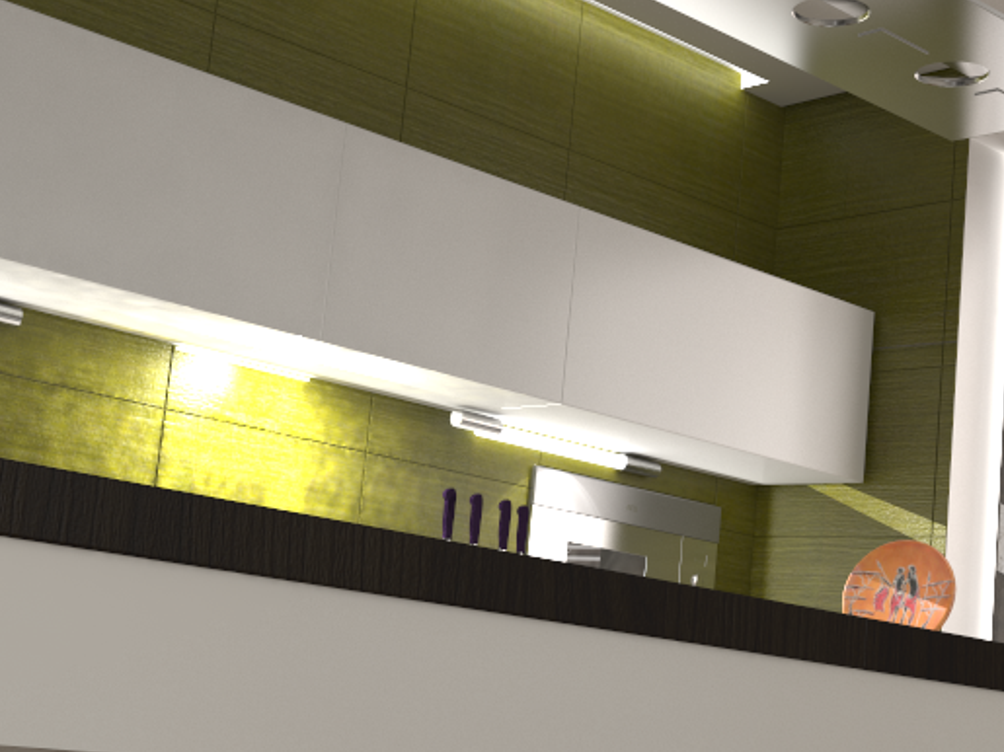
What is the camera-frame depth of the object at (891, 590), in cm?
265.7
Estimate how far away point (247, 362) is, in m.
3.550
